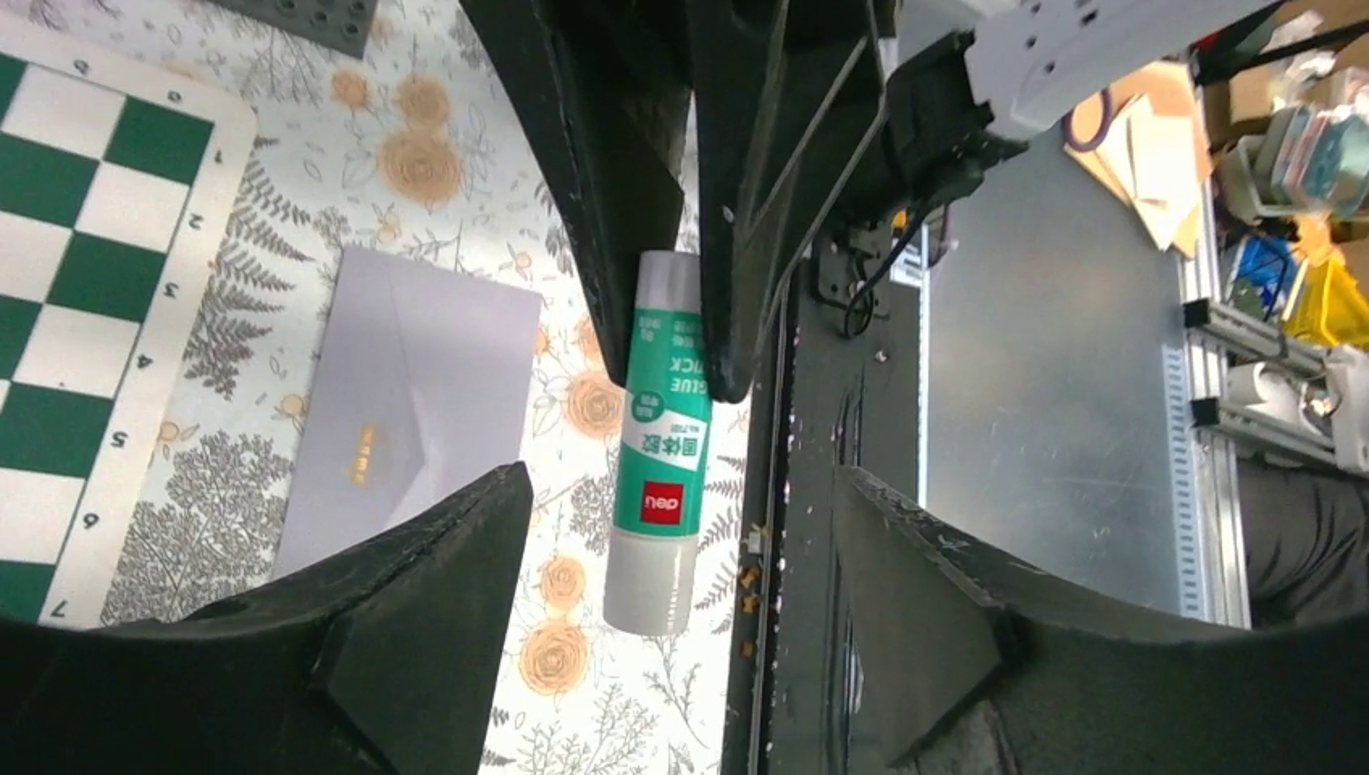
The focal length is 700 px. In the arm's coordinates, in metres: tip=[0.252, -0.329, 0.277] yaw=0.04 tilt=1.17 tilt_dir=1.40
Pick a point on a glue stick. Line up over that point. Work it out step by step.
Glue stick: pixel (653, 536)
Spot straight below the gripper: (677, 482)
Gap right in the picture ≈ -0.005 m
Gap up in the picture ≈ -0.012 m
Picture right, in the arm's axes = (cos(yaw), sin(yaw)) = (cos(0.04), sin(0.04)) = (0.999, 0.040)
Picture up, in the arm's axes = (-sin(yaw), cos(yaw)) = (-0.040, 0.999)
Move = gap right * picture right + gap up * picture up = -0.005 * (0.999, 0.040) + (-0.012) * (-0.040, 0.999) = (-0.005, -0.012) m
Goal = tip + move = (0.252, -0.329) + (-0.005, -0.012) = (0.247, -0.341) m
Length of the move = sqrt((-0.005)^2 + (-0.012)^2) = 0.013 m
Already lined up (within 0.02 m)? 0.013 < 0.02, so yes
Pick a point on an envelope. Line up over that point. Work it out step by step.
Envelope: pixel (430, 335)
Spot straight below the gripper: (677, 482)
Gap right in the picture ≈ -0.033 m
Gap up in the picture ≈ 0.108 m
Picture right, in the arm's axes = (cos(yaw), sin(yaw)) = (cos(0.04), sin(0.04)) = (0.999, 0.040)
Picture up, in the arm's axes = (-sin(yaw), cos(yaw)) = (-0.040, 0.999)
Move = gap right * picture right + gap up * picture up = -0.033 * (0.999, 0.040) + 0.108 * (-0.040, 0.999) = (-0.037, 0.107) m
Goal = tip + move = (0.252, -0.329) + (-0.037, 0.107) = (0.215, -0.222) m
Length of the move = sqrt((-0.037)^2 + 0.107^2) = 0.113 m
Already lined up (within 0.02 m)? 0.113 >= 0.02, so no
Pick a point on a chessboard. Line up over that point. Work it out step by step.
Chessboard: pixel (126, 138)
Spot straight below the gripper: (677, 482)
Gap right in the picture ≈ -0.181 m
Gap up in the picture ≈ 0.185 m
Picture right, in the arm's axes = (cos(yaw), sin(yaw)) = (cos(0.04), sin(0.04)) = (0.999, 0.040)
Picture up, in the arm's axes = (-sin(yaw), cos(yaw)) = (-0.040, 0.999)
Move = gap right * picture right + gap up * picture up = -0.181 * (0.999, 0.040) + 0.185 * (-0.040, 0.999) = (-0.188, 0.178) m
Goal = tip + move = (0.252, -0.329) + (-0.188, 0.178) = (0.064, -0.151) m
Length of the move = sqrt((-0.188)^2 + 0.178^2) = 0.259 m
Already lined up (within 0.02 m)? 0.259 >= 0.02, so no
